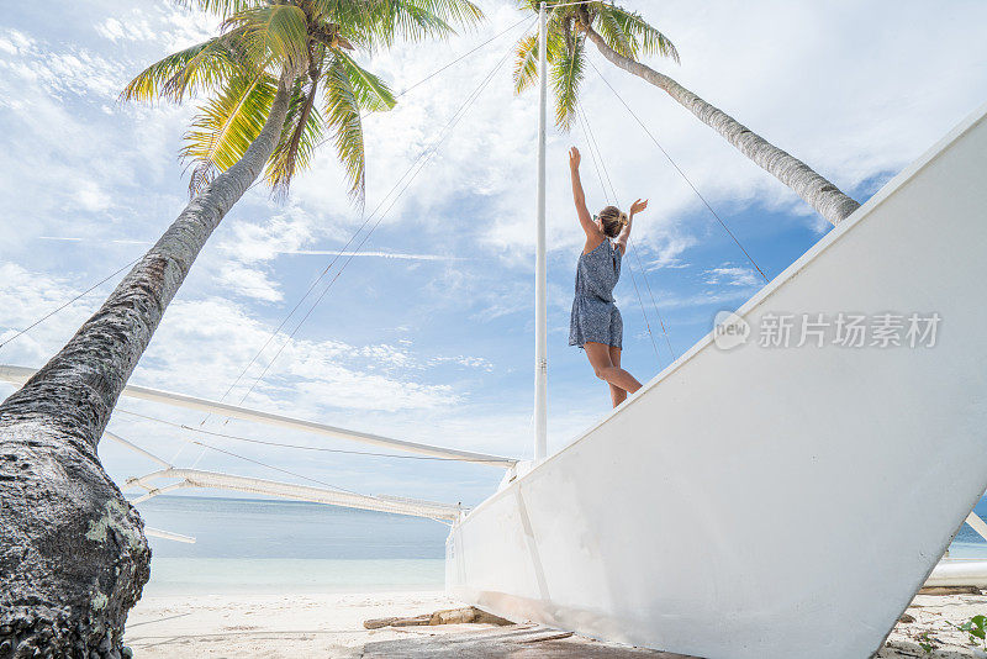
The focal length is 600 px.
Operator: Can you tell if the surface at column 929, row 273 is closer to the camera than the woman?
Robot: yes
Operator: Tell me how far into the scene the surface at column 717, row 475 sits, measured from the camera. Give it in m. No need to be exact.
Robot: 2.8 meters
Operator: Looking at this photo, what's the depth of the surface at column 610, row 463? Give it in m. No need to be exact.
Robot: 3.2 meters
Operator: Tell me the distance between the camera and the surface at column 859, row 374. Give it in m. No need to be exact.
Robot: 2.5 meters
